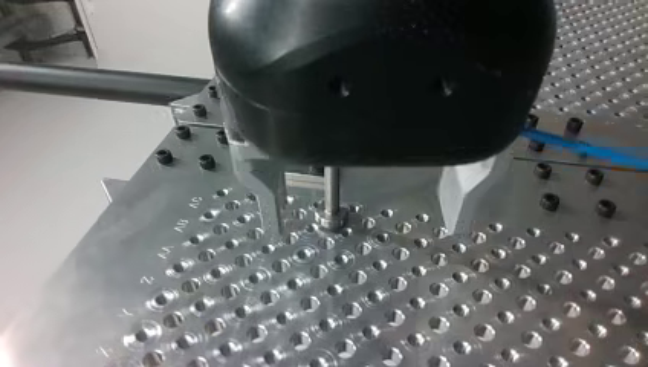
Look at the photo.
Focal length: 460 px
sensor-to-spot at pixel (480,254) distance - 24.6 cm
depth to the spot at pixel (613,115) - 34.9 cm
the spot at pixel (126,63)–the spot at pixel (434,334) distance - 179.6 cm
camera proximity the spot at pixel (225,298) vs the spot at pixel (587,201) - The spot at pixel (225,298)
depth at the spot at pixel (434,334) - 21.1 cm
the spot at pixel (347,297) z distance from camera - 22.6 cm
